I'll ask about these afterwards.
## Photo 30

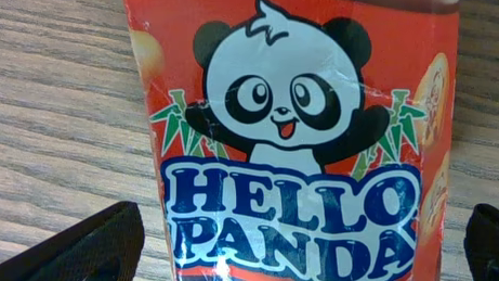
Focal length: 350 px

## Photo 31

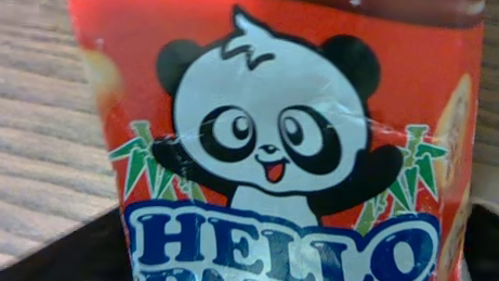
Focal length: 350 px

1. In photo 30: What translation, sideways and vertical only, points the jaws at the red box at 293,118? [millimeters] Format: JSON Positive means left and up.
{"left_mm": 0, "up_mm": 40}
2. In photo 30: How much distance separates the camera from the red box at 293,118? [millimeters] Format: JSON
{"result_mm": 66}
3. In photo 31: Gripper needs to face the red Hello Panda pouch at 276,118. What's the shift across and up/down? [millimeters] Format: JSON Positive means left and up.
{"left_mm": 3, "up_mm": 47}
